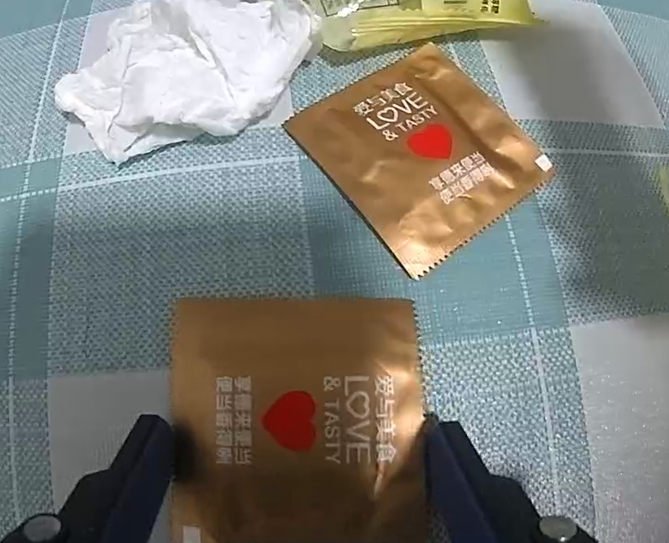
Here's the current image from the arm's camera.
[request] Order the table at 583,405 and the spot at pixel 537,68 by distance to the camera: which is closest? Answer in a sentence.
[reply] Of the table at 583,405 and the spot at pixel 537,68, the lower depth value goes to the table at 583,405.
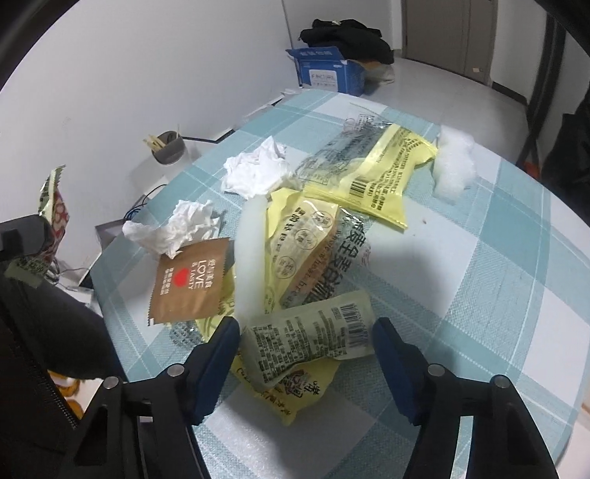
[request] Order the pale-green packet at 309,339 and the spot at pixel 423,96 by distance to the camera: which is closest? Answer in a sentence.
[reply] Of the pale-green packet at 309,339 and the spot at pixel 423,96, the lower depth value goes to the pale-green packet at 309,339.
